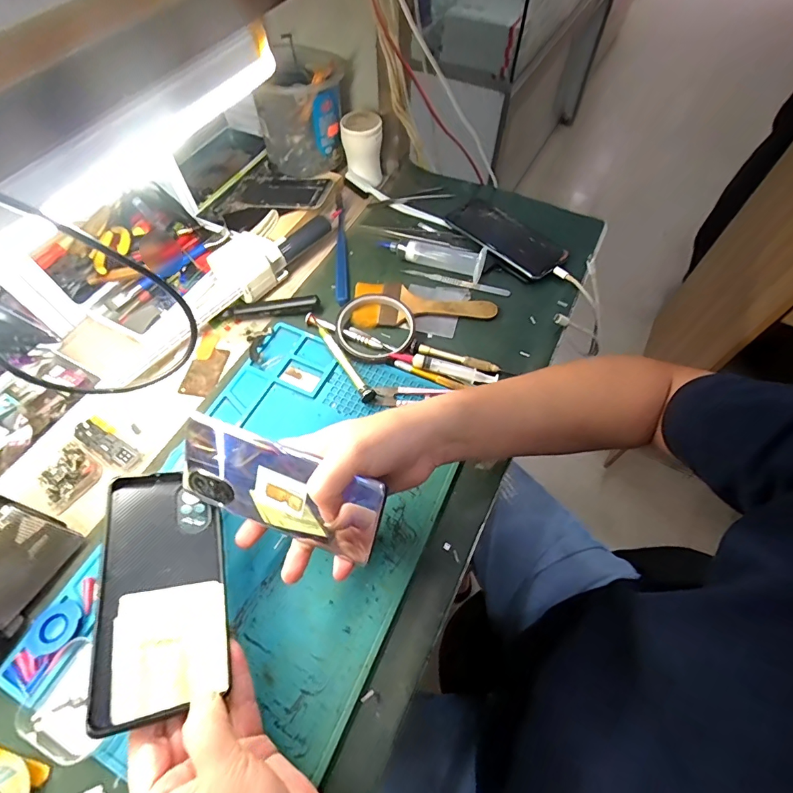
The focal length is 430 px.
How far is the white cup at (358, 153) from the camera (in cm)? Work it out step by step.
Edges: (372, 111), (372, 187)
Actual size across the line of sight ≈ 10.3 cm
Size in the image = 187 - 111 = 76 px
Depth = focal length × actual size / size in the image = 430 × 10.3 / 76 = 58.3 cm
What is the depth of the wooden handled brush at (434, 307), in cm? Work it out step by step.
Edges: (353, 311), (497, 314)
Actual size across the line of sight ≈ 16.6 cm
Size in the image = √((497 - 353)² + (314 - 311)²) = 144 px
Depth = focal length × actual size / size in the image = 430 × 16.6 / 144 = 49.6 cm
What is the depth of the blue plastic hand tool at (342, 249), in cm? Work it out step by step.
Edges: (337, 195), (343, 306)
Actual size across the line of sight ≈ 14.0 cm
Size in the image = √((343 - 337)² + (306 - 195)²) = 111 px
Depth = focal length × actual size / size in the image = 430 × 14.0 / 111 = 54.2 cm
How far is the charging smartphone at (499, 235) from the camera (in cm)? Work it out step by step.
Edges: (455, 209), (553, 271)
Actual size across the line of sight ≈ 14.7 cm
Size in the image = √((553 - 455)² + (271 - 209)²) = 116 px
Depth = focal length × actual size / size in the image = 430 × 14.7 / 116 = 54.5 cm
